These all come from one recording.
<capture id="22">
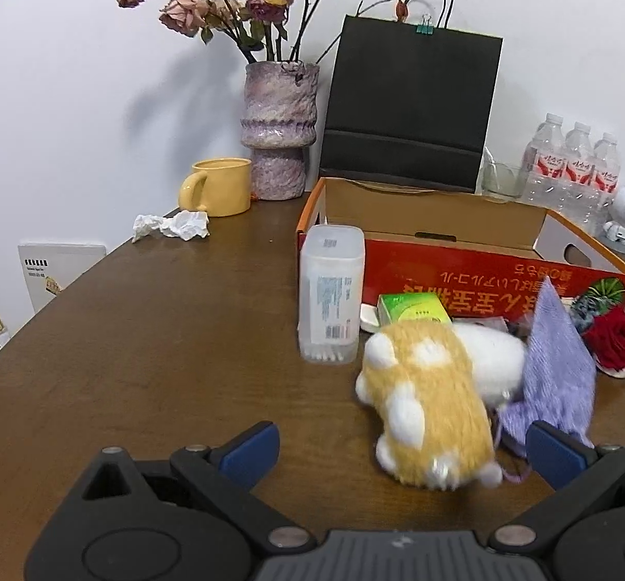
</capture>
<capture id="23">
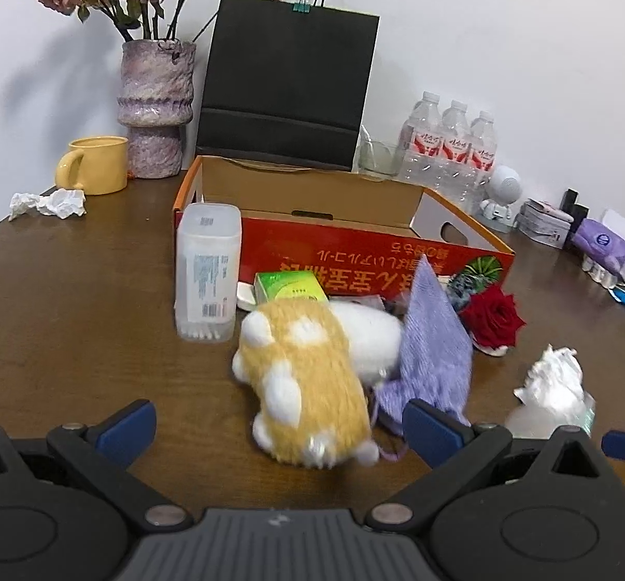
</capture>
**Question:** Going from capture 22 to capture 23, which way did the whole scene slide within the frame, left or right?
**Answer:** left

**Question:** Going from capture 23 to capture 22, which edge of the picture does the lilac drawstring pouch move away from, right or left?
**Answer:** left

